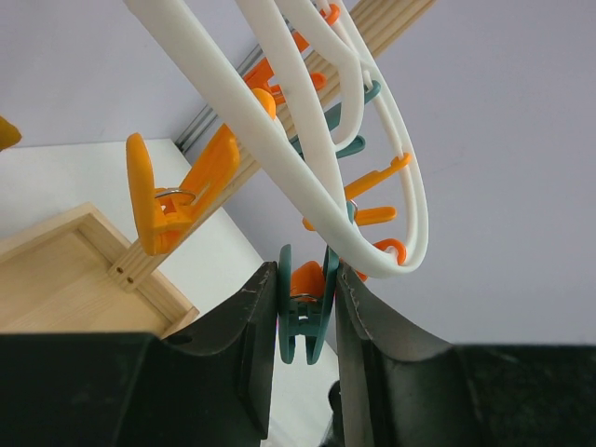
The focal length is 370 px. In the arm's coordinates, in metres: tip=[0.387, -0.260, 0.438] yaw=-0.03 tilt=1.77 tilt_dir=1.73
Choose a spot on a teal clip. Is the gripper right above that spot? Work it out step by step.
Teal clip: at (301, 318)
Going straight down, the gripper lands at: (305, 270)
Error right in the image ≈ 0.008 m
Error up in the image ≈ -0.013 m
Image right, in the arm's axes = (cos(yaw), sin(yaw)) = (cos(-0.03), sin(-0.03)) = (1.000, -0.030)
Image up, in the arm's axes = (-sin(yaw), cos(yaw)) = (0.030, 1.000)
Move = error right × image right + error up × image up = 0.008 × (1.000, -0.030) + (-0.013) × (0.030, 1.000) = (0.008, -0.013) m
New position = tip + move = (0.387, -0.260) + (0.008, -0.013) = (0.395, -0.273) m
Distance to move = √(0.008² + (-0.013)²) = 0.015 m
Lined up (within 0.02 m)? 0.015 < 0.02, so yes
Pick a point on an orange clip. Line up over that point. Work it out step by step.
Orange clip: at (220, 155)
Going straight down, the gripper lands at: (305, 270)
Error right in the image ≈ -0.056 m
Error up in the image ≈ -0.011 m (as if seen from straight overhead; perspective puts the point's pixel above the landing spot)
Image right, in the arm's axes = (cos(yaw), sin(yaw)) = (cos(-0.03), sin(-0.03)) = (1.000, -0.030)
Image up, in the arm's axes = (-sin(yaw), cos(yaw)) = (0.030, 1.000)
Move = error right × image right + error up × image up = -0.056 × (1.000, -0.030) + (-0.011) × (0.030, 1.000) = (-0.056, -0.009) m
New position = tip + move = (0.387, -0.260) + (-0.056, -0.009) = (0.331, -0.269) m
Distance to move = √((-0.056)² + (-0.009)²) = 0.057 m
Lined up before moving (within 0.02 m)? 0.057 ≥ 0.02, so no
